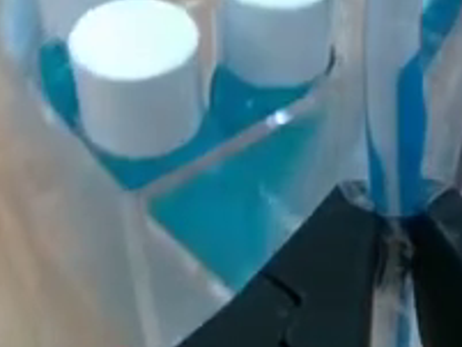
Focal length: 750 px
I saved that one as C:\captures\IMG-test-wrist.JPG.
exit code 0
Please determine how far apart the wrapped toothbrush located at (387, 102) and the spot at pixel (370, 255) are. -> 2.3 cm
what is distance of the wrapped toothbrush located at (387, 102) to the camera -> 9.5 cm
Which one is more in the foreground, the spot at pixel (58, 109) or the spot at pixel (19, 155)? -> The spot at pixel (58, 109)
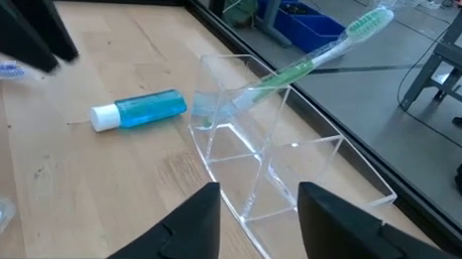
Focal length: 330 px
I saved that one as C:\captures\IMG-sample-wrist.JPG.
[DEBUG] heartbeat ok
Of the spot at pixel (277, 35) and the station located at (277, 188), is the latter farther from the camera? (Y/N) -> N
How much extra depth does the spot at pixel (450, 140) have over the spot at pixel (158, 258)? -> 226.9 cm
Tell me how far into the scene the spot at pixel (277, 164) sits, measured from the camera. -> 32.2 cm
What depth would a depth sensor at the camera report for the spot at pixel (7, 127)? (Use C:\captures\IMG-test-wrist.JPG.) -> 24.4 cm
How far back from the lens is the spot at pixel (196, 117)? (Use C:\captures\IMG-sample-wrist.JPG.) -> 34.7 cm
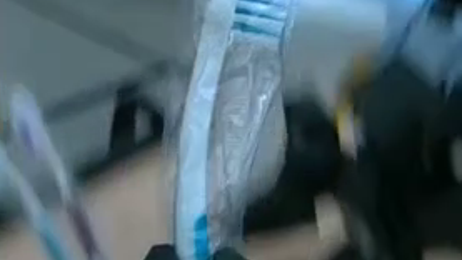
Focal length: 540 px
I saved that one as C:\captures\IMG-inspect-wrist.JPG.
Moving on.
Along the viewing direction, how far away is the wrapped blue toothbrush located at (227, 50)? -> 11.7 cm
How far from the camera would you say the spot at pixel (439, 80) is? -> 23.8 cm
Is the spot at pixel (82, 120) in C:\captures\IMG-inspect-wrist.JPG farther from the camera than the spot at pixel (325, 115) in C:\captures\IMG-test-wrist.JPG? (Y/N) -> Y
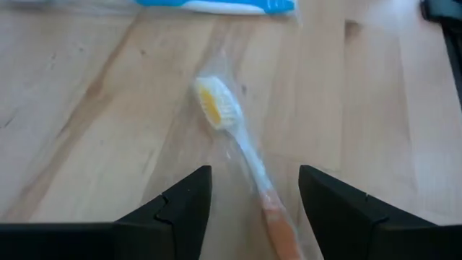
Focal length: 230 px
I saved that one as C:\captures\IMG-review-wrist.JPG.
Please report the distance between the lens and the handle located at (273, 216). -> 11.3 cm
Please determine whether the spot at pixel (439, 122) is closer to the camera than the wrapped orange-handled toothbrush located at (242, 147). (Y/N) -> N
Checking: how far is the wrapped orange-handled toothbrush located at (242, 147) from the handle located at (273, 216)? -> 3.8 cm
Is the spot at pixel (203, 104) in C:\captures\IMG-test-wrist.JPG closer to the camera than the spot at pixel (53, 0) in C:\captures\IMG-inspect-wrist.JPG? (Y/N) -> Y
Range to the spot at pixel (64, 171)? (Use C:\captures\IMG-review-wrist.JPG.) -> 10.4 cm
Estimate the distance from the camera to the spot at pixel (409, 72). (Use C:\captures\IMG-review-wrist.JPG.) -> 18.1 cm
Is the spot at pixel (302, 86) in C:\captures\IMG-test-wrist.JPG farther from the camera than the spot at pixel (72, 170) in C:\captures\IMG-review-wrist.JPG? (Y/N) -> Y
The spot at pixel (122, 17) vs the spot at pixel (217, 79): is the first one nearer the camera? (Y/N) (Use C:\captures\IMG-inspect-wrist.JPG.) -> N
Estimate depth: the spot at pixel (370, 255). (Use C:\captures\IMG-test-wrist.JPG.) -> 8.2 cm
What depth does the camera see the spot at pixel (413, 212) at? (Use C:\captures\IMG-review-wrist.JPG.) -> 12.8 cm
